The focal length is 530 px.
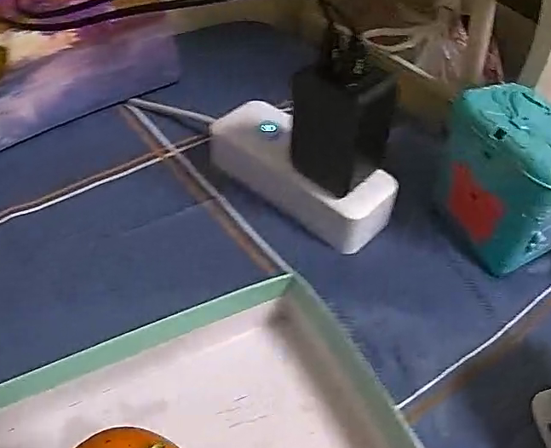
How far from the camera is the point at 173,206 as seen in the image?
315mm

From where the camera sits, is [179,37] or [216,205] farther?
[179,37]

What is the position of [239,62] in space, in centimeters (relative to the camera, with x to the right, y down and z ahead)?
(-2.4, -14.5, 45.4)

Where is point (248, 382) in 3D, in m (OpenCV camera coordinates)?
(-0.012, 0.072, 0.233)

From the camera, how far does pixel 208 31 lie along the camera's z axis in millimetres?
504

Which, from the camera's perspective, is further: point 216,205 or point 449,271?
point 216,205

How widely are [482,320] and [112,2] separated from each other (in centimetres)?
32.3

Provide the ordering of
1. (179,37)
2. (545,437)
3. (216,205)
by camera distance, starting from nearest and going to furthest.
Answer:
(545,437), (216,205), (179,37)

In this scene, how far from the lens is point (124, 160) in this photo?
34.6 centimetres

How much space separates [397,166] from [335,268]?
110mm

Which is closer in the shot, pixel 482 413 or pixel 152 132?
pixel 482 413

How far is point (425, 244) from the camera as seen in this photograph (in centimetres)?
30.8

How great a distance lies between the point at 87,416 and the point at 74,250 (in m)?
0.107

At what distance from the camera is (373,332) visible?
0.260 m

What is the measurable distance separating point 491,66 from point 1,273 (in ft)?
1.432

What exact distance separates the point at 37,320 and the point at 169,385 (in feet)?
0.266

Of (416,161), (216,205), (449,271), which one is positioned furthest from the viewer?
(416,161)

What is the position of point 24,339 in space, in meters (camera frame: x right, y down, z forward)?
(-0.126, 0.056, 0.237)

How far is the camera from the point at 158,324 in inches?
8.66

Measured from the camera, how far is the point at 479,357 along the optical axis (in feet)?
0.838

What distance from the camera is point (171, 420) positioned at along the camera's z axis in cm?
21.6

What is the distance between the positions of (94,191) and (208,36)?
0.247 meters

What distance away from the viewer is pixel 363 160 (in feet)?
0.904
